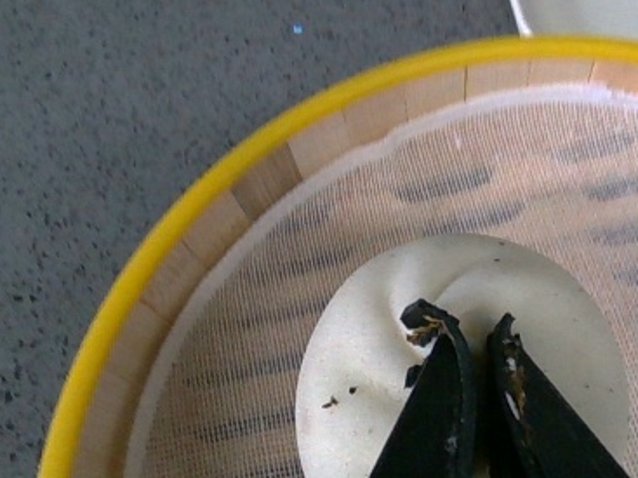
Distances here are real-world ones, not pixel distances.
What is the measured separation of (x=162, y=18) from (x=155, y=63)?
0.078 feet

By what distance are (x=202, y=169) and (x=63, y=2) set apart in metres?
0.114

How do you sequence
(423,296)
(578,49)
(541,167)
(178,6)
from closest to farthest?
(423,296) → (578,49) → (541,167) → (178,6)

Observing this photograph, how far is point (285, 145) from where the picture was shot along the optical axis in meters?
0.177

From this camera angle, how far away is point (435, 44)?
0.257 m

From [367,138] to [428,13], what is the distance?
0.101 meters

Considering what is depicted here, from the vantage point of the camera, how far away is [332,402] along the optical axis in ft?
0.337

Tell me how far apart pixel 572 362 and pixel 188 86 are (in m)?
0.203

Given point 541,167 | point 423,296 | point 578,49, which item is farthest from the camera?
point 541,167

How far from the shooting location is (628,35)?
24.5cm

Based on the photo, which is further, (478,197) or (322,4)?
(322,4)

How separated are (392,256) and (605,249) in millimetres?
100

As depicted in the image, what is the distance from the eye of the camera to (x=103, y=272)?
0.239 metres

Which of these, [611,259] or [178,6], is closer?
[611,259]

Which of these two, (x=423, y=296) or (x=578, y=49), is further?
(x=578, y=49)

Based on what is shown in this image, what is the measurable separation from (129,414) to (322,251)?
64 mm

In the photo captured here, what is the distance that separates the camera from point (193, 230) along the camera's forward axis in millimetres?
172

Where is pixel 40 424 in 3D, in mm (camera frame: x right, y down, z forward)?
(-83, 56, 221)

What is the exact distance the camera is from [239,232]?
0.607 feet

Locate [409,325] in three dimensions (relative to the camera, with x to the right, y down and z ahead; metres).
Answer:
(0.013, 0.013, 0.101)

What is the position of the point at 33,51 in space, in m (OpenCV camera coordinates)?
(-0.114, -0.076, 0.292)

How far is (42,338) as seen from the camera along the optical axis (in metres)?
0.234

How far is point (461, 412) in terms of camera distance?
0.256 ft
